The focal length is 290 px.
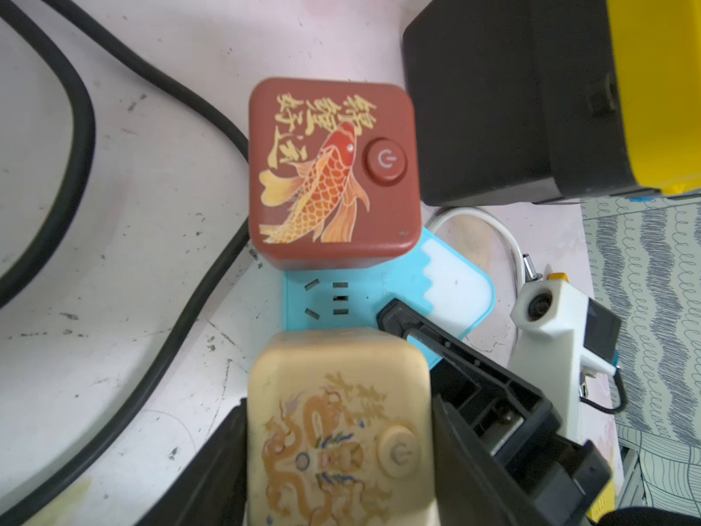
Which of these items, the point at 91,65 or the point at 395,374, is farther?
the point at 91,65

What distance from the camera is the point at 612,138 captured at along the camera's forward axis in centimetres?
13.4

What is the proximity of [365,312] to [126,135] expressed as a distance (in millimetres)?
139

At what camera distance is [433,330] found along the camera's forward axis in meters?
0.152

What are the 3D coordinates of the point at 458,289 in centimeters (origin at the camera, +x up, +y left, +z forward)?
(-1.3, -5.8, 16.3)

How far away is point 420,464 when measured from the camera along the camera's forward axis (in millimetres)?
87

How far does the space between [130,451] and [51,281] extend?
0.076m

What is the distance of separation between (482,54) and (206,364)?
0.233 meters

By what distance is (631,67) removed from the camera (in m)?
0.127

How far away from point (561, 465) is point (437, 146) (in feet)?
0.621

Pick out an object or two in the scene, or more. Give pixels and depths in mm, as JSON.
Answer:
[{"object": "red cube socket", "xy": [330, 172], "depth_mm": 95}, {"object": "blue-and-white plug", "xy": [380, 283], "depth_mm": 155}, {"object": "cream cube socket", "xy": [335, 400], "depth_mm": 88}]

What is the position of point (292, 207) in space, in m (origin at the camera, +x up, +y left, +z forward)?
(0.016, 0.018, 0.092)

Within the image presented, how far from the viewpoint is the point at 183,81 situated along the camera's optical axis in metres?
0.149

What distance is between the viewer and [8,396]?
0.107m

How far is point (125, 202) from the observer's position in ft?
0.432

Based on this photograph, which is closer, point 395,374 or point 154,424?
point 395,374

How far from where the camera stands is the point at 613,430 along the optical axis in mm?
476

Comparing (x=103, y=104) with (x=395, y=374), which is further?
(x=103, y=104)
